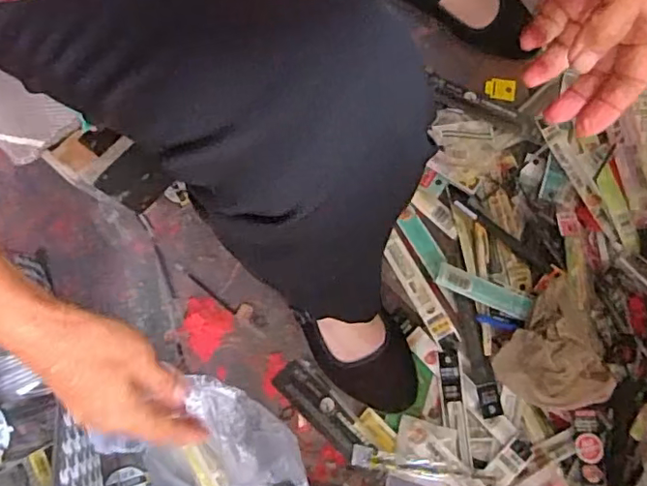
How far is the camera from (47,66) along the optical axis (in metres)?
0.250

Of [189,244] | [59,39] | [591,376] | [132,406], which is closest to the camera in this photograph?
[59,39]

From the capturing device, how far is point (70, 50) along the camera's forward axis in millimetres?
236

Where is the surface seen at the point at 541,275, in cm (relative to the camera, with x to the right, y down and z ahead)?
(25.2, 3.6, 62.7)

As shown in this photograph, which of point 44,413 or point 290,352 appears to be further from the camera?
point 290,352

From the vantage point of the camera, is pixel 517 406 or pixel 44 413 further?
pixel 517 406

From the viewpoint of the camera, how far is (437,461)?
590mm

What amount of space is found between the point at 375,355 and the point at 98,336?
30.4 centimetres

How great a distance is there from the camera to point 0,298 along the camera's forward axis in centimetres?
33.1

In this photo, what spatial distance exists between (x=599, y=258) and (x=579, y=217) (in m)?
0.052

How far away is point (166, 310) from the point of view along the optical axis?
2.101 ft

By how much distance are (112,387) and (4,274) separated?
0.093 meters

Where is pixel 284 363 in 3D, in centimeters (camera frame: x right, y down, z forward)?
(-4.1, 13.0, 62.5)

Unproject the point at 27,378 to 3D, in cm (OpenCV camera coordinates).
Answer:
(-27.7, 12.5, 55.3)

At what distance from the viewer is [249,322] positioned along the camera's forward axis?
2.070 feet

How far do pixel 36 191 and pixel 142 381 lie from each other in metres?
0.368

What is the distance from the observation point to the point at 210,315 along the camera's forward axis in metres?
0.627

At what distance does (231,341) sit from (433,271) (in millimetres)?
241

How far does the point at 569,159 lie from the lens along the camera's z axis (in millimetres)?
629

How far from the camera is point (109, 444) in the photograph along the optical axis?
45.5cm

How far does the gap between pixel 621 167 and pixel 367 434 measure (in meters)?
0.421

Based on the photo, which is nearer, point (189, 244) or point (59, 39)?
point (59, 39)

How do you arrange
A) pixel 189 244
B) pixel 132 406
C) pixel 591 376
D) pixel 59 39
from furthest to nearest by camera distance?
pixel 189 244 > pixel 591 376 > pixel 132 406 > pixel 59 39
